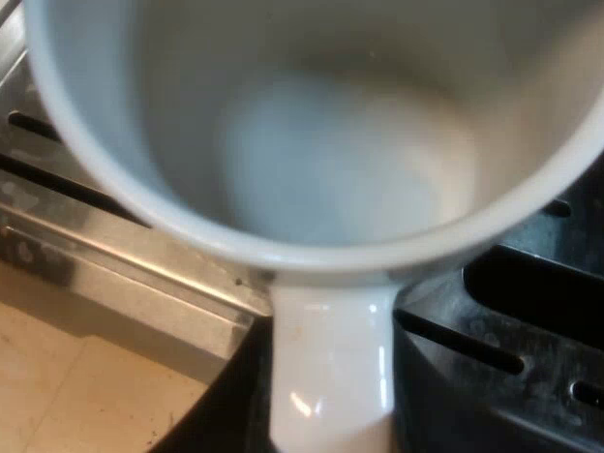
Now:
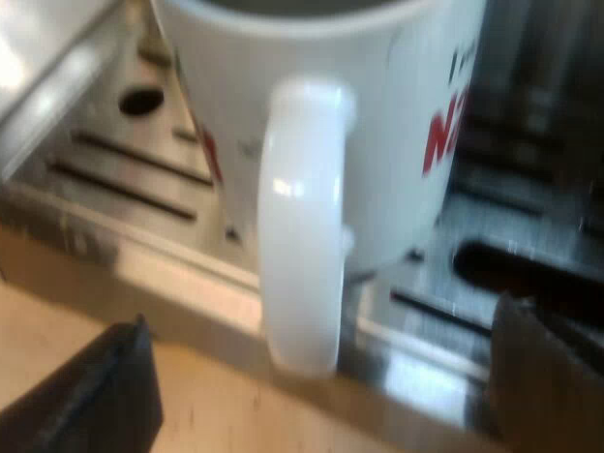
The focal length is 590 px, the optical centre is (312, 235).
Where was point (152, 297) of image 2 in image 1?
[115, 318]
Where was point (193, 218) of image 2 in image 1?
hidden
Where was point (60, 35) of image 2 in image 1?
out of view
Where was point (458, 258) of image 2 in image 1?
[468, 269]
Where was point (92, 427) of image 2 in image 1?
on the gripper
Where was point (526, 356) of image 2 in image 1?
on the gripper
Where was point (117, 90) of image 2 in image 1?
hidden
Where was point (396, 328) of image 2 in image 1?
hidden
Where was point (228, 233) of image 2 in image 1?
hidden
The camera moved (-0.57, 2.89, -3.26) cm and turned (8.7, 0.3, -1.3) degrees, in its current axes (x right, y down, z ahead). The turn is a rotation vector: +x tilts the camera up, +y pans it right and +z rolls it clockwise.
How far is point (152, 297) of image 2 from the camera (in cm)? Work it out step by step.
Same point in image 1: (115, 318)
Lens distortion: small
Without the rotation = (115, 318) rotated by (-8.7, -0.3, 1.3) degrees = (102, 408)
Parallax in y = 408 - 297 = 111 px
Pixels from centre = 408 - 235 = 173 px
Depth = (focal length · move down - pixels from centre · move ahead) / parallax = (590 · 2.89 - 173 · (-3.26)) / 111 = (1705.1 - (-563.98)) / 111 = 2269.08 / 111 = 20.4 cm
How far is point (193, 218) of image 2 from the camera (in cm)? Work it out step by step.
Same point in image 1: hidden, so can't triangulate
Depth ≈ 21.9 cm
